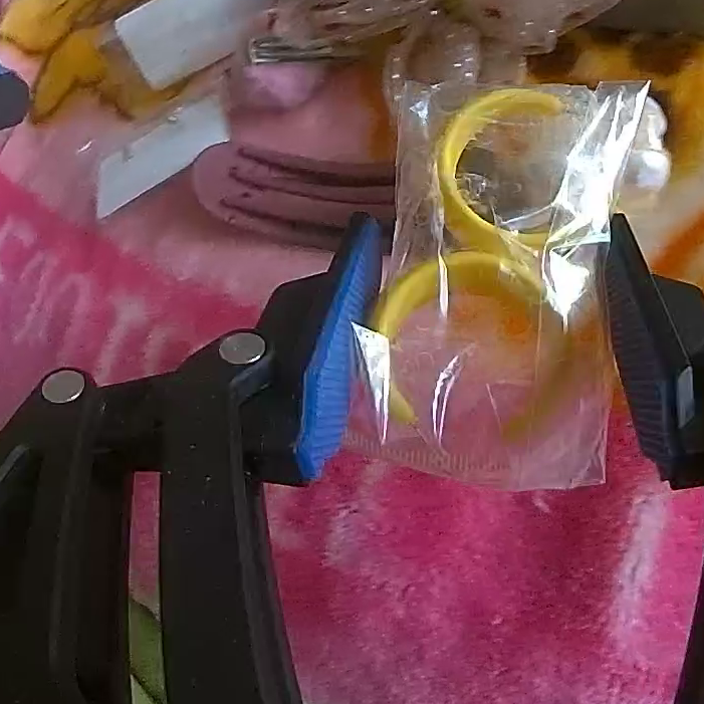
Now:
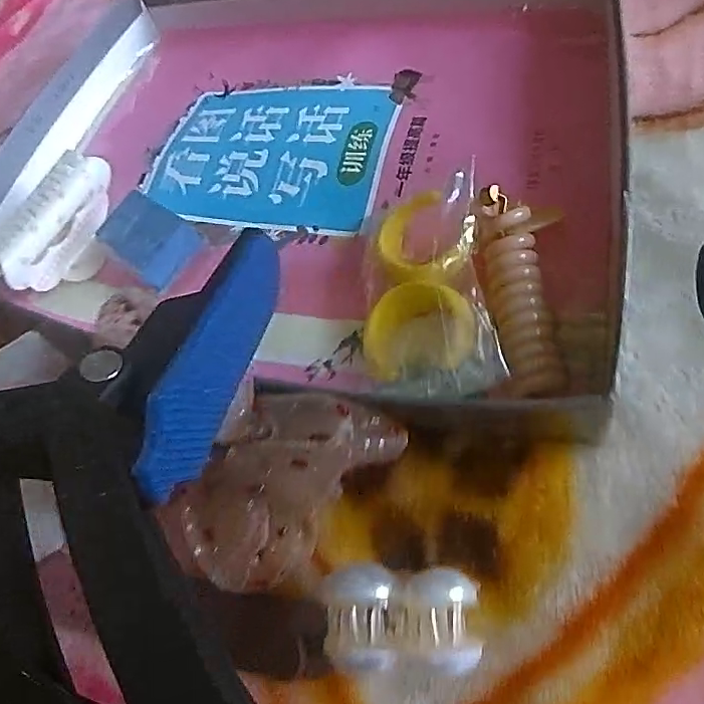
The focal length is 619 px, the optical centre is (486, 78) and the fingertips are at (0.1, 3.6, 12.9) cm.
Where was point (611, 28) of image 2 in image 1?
out of view
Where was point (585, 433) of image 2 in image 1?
out of view
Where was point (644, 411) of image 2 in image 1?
out of view
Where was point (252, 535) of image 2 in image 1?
[461, 71]
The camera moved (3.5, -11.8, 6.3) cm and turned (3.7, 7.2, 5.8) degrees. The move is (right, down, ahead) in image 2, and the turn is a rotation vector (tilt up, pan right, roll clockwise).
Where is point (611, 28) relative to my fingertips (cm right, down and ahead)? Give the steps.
Match in image 1: out of view, so can't triangulate
Depth by eye ≈ 28.2 cm
Right of the camera = (x − centre x) × depth ÷ focal length = (611 − 486) × 28.2 ÷ 619 = 5.7 cm
Down from the camera = (y − centre y) × depth ÷ focal length = (28 − 78) × 28.2 ÷ 619 = -2.3 cm
From the fingertips = (right, down, depth) − fingertips = (5.7, -2.3, 28.2) − (0.1, 3.6, 12.9) = (5.6, -5.9, 15.3) cm
Between the fingers? no
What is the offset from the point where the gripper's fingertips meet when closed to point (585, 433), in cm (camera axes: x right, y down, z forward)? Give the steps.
Match in image 1: out of view, so can't triangulate
Depth by eye ≈ 15.6 cm
Right of the camera ≈ 2.9 cm
Down from the camera ≈ 10.3 cm
From the fingertips = (right, down, depth) − fingertips = (2.9, 10.3, 15.6) − (0.1, 3.6, 12.9) = (2.8, 6.7, 2.7) cm
Between the fingers? no
